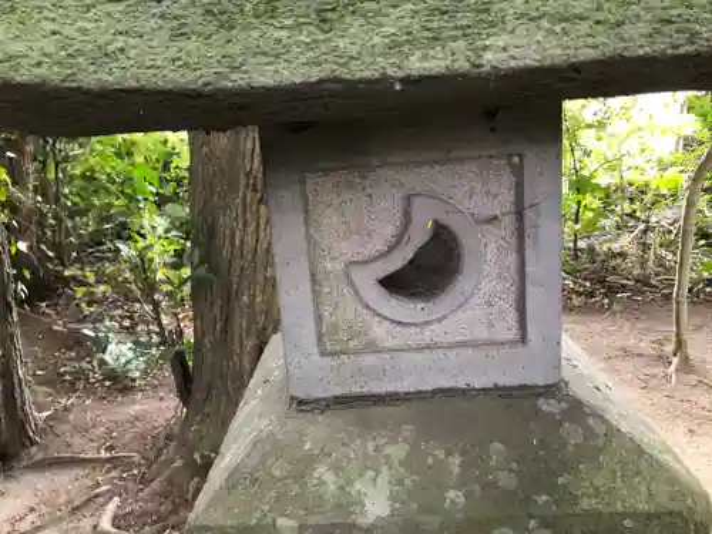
* **larger camera distance the tree trunk seen at <227, 281> or the exposed tree root seen at <73, 460>:** the exposed tree root
* **the exposed tree root seen at <73, 460> grip opening:** 4 centimetres
